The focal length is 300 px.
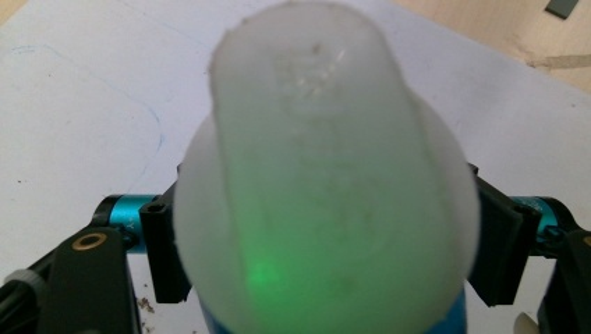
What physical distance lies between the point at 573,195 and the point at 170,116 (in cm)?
30.8

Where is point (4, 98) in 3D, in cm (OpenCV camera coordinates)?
(-24.7, -5.9, 25.5)

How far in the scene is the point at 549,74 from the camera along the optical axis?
0.867ft

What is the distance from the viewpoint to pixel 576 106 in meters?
0.234

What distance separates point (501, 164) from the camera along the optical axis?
8.78 inches

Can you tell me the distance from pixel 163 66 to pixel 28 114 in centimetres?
11.8

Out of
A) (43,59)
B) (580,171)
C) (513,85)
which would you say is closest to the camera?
(580,171)

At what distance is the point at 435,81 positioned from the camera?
244 millimetres

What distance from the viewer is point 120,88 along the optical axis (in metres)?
0.253

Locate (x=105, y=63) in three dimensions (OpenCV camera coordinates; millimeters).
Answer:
(-166, -90, 261)

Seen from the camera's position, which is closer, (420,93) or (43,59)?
(420,93)

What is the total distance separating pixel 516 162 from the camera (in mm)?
223

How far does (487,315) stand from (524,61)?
0.220m

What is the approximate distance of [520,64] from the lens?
0.807 feet

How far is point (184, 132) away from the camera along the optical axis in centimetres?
24.0

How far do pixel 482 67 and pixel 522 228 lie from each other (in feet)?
0.717

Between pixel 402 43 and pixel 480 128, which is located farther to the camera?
pixel 402 43

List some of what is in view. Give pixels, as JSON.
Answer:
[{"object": "white cap", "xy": [324, 173]}]
